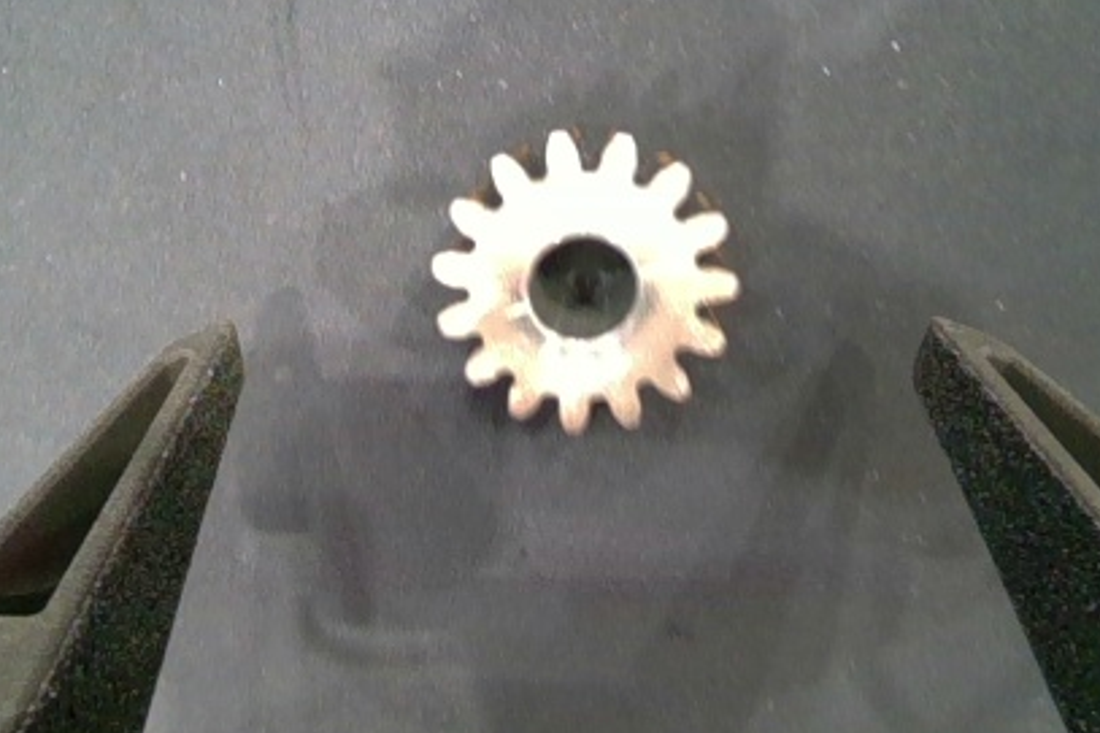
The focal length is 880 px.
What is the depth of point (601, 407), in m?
0.152
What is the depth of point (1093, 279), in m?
0.136
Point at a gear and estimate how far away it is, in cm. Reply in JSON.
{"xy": [590, 290], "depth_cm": 14.4}
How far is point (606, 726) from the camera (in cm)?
17.5
